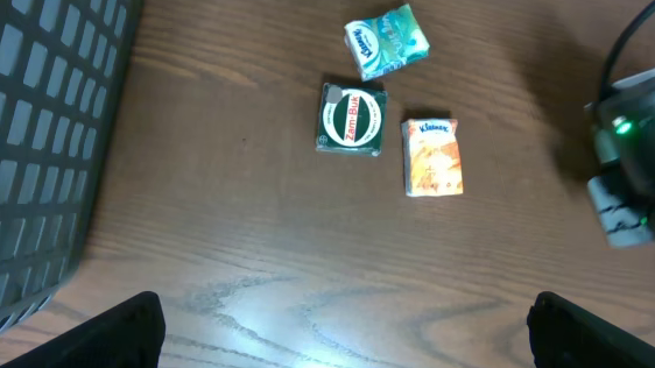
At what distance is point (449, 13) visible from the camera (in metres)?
0.396

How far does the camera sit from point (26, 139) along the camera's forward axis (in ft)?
0.787

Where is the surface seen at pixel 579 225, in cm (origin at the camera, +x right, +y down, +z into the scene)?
(26.9, 4.4, 38.9)

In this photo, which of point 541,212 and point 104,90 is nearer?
point 104,90

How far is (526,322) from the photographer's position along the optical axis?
0.381 metres

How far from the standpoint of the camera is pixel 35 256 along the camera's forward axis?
0.278 metres

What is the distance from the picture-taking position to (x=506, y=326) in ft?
1.244

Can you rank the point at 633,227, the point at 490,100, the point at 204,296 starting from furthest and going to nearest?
1. the point at 490,100
2. the point at 204,296
3. the point at 633,227

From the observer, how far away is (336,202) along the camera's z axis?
378mm

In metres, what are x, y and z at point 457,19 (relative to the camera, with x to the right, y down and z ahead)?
(0.139, -0.177, 0.396)

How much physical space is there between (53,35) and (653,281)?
0.580 meters

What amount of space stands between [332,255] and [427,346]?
132 mm

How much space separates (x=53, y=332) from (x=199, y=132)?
22.9 cm

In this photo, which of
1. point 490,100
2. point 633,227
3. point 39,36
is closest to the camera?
point 39,36

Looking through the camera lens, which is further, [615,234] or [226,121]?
[226,121]

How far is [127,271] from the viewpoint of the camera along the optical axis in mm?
365

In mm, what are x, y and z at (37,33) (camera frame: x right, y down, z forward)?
(-173, -91, 231)

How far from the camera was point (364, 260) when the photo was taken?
37.6cm

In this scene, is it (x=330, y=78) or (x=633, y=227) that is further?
(x=330, y=78)

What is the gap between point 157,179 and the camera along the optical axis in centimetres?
37.1

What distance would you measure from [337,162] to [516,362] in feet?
0.902

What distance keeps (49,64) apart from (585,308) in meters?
0.514

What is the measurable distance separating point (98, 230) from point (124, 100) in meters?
0.126
